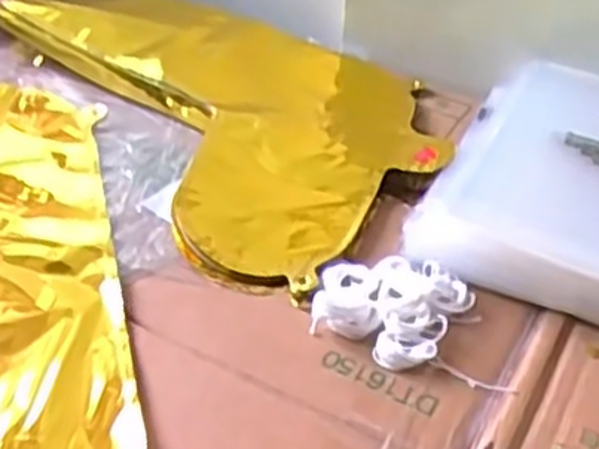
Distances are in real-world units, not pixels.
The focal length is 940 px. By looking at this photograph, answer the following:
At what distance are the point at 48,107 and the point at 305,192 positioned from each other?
202 millimetres

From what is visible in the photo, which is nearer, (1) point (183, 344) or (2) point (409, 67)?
(1) point (183, 344)

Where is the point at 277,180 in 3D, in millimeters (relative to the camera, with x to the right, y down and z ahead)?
(-15, -29, 615)

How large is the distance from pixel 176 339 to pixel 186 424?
0.060 m

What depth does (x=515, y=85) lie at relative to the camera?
69.4 centimetres

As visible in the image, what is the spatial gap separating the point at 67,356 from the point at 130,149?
191mm

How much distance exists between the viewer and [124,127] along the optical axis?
2.170 feet

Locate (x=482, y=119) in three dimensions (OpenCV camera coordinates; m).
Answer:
(0.127, -0.073, 0.663)

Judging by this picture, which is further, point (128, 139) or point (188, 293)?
point (128, 139)

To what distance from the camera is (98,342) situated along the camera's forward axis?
497mm

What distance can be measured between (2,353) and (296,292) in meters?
0.164

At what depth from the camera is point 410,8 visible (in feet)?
2.463

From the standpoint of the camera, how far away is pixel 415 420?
0.475m

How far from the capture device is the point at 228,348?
1.656 ft

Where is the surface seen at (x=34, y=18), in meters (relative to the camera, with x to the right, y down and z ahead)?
(-0.217, -0.169, 0.768)

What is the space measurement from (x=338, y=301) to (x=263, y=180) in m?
0.125

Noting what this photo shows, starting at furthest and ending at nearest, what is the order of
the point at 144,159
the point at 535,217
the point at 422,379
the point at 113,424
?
the point at 144,159, the point at 535,217, the point at 422,379, the point at 113,424

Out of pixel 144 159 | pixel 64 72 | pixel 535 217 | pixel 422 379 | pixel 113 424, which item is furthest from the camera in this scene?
pixel 64 72

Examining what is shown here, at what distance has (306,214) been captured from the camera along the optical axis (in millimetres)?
593

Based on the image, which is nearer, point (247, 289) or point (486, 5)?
point (247, 289)

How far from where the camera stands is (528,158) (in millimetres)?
615

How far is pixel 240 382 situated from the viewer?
487mm

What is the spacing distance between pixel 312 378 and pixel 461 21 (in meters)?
0.378
